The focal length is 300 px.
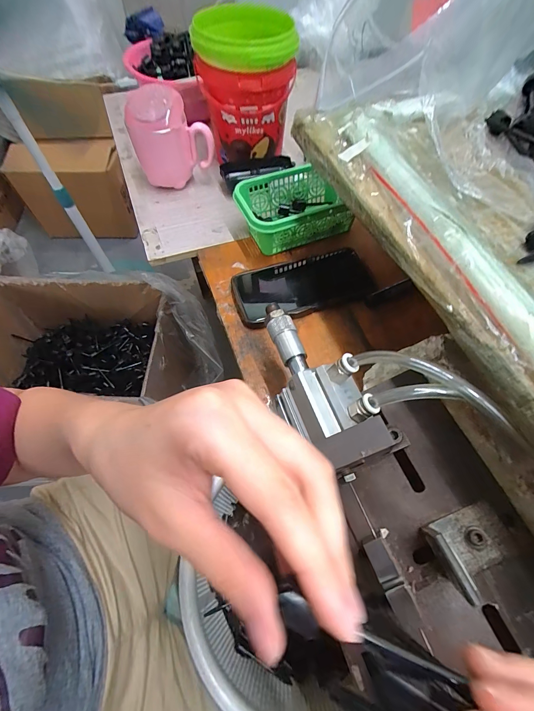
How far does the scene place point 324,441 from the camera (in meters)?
0.186

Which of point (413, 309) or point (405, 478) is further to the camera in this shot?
point (413, 309)

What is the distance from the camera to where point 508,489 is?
215 mm

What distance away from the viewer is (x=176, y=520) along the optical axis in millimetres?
109

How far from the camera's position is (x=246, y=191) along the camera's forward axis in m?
0.402

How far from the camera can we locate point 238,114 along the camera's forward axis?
432 mm

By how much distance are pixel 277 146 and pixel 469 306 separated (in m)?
0.417

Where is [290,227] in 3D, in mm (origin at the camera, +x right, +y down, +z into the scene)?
(29, -150, 369)

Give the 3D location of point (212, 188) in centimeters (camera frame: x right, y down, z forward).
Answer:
(-8.3, -25.5, 48.9)

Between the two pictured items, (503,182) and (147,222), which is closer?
(503,182)

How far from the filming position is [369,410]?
191 mm

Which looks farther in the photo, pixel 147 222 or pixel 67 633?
pixel 147 222

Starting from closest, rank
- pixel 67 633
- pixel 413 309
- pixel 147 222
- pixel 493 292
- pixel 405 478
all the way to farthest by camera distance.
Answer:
pixel 493 292 → pixel 405 478 → pixel 67 633 → pixel 413 309 → pixel 147 222

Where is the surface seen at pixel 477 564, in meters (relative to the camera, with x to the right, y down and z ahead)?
(0.138, 0.137, 0.187)

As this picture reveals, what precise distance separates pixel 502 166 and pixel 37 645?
480 mm

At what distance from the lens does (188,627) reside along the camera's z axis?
1.140 ft

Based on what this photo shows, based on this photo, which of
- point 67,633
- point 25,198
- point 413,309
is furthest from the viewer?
point 25,198

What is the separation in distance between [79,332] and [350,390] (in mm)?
822

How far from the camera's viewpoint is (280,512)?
0.313ft

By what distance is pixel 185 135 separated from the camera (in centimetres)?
41.5

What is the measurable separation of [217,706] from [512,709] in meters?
0.385

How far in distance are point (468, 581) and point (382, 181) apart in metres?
0.273

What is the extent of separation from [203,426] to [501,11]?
0.298m
